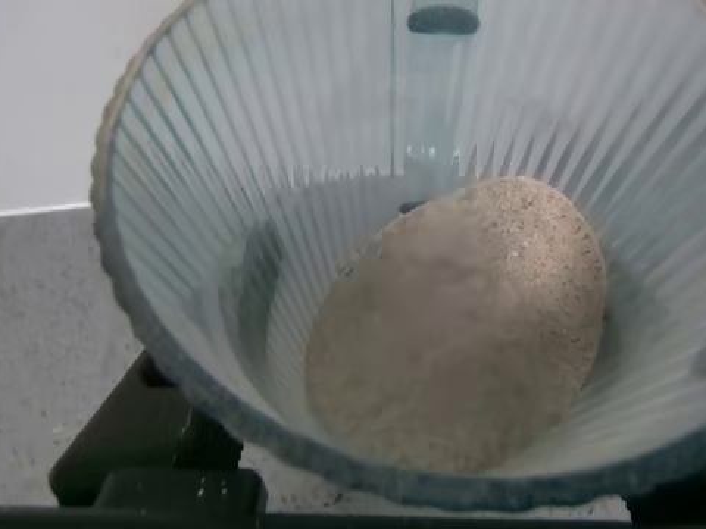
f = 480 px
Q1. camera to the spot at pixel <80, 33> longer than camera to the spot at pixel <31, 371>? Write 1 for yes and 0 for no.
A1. 0

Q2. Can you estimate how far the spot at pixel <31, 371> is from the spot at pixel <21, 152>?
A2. about 16.6 cm

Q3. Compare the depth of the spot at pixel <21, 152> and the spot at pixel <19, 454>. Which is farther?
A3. the spot at pixel <21, 152>

